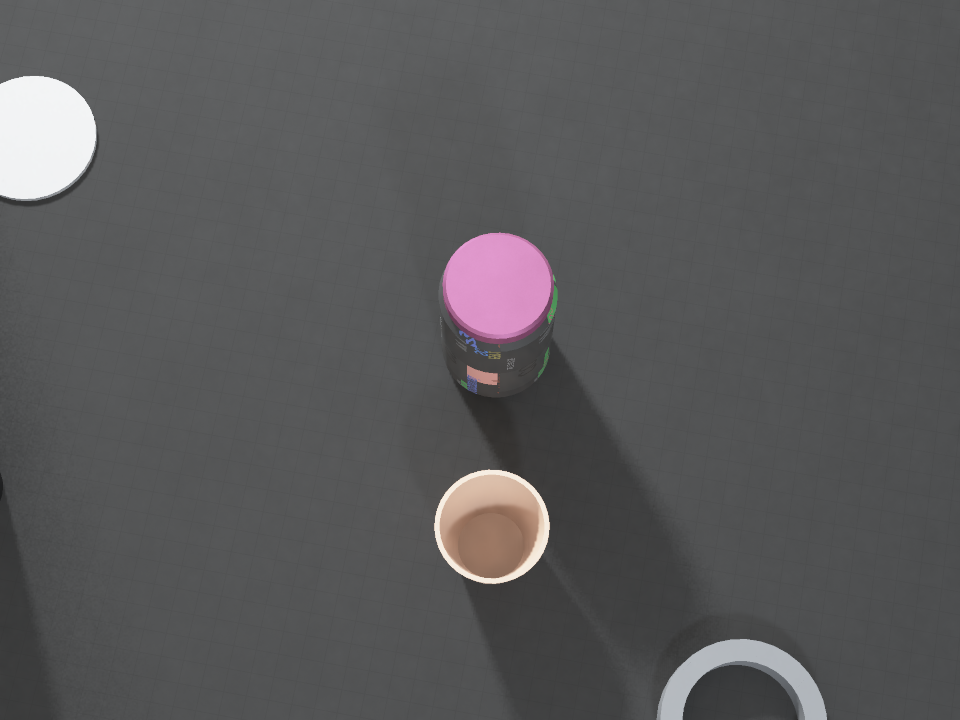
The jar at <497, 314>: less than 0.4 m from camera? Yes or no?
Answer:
No
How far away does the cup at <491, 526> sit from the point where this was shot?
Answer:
1.117 m
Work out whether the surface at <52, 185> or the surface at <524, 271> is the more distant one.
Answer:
The surface at <52, 185>
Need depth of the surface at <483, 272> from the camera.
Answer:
1.025 m
